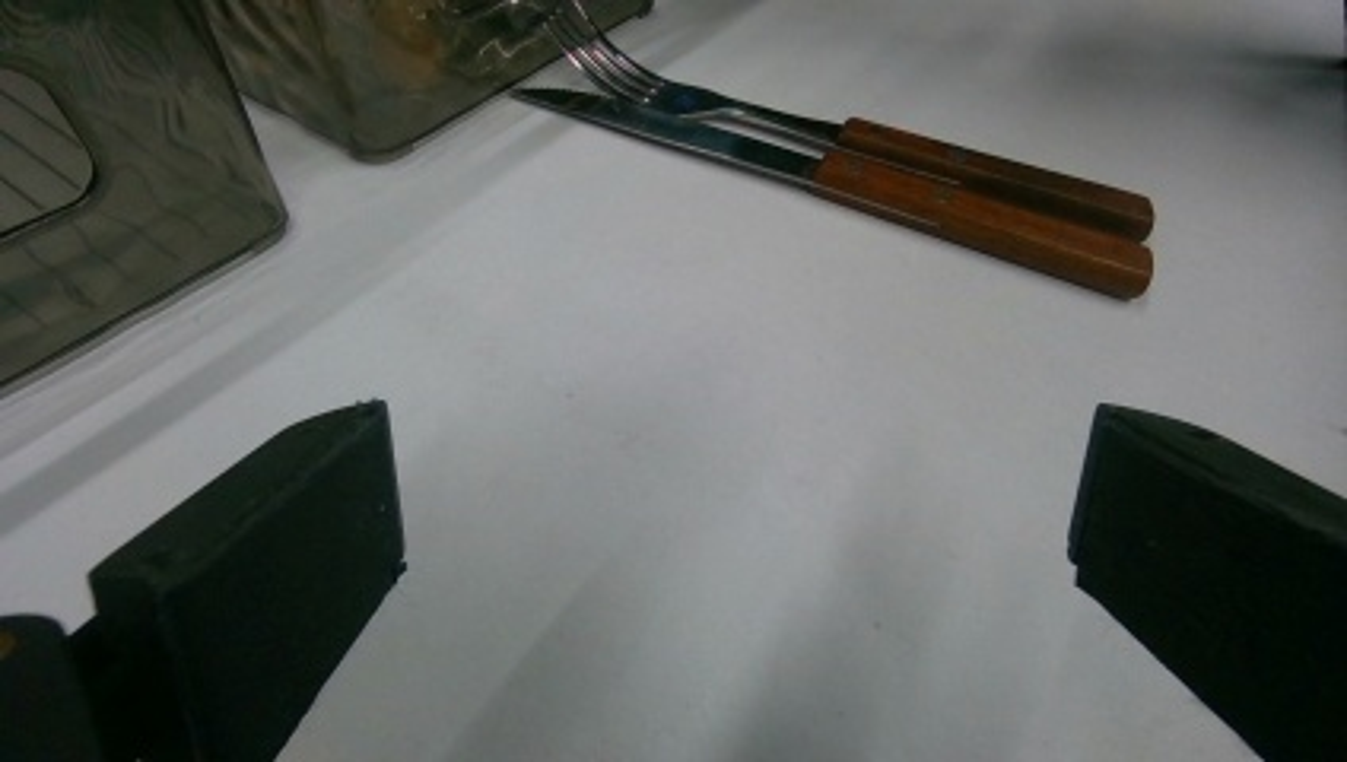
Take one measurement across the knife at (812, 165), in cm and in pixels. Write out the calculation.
Real size ≈ 18.3 cm
Opposite edges: (590, 92), (1148, 276)
Size in pixels = √((1148 - 590)² + (276 - 92)²) = 588 px
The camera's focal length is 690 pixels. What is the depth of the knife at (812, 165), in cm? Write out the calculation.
Distance = focal length · real size / size in pixels = 690 · 18.3 / 588 = 21.5 cm
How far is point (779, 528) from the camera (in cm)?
14.6
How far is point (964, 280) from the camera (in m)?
0.20
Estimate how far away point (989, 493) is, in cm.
15.6
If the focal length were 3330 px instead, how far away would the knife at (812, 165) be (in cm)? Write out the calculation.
Distance = focal length · real size / size in pixels = 3330 · 18.3 / 588 = 103.6 cm
